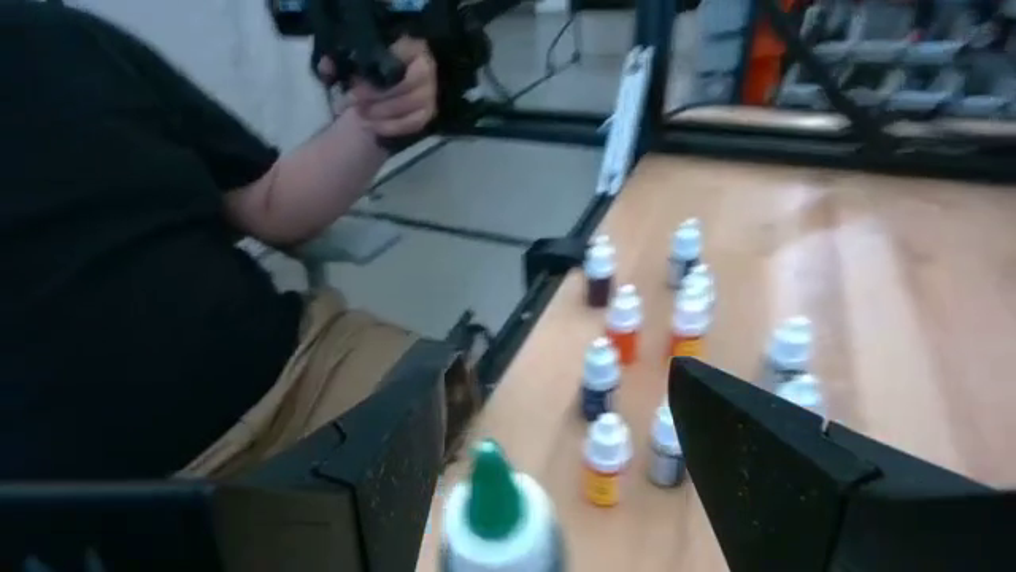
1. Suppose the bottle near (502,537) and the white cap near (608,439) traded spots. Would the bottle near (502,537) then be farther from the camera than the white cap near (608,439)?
yes
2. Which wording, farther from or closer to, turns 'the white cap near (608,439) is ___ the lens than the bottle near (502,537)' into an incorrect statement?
closer to
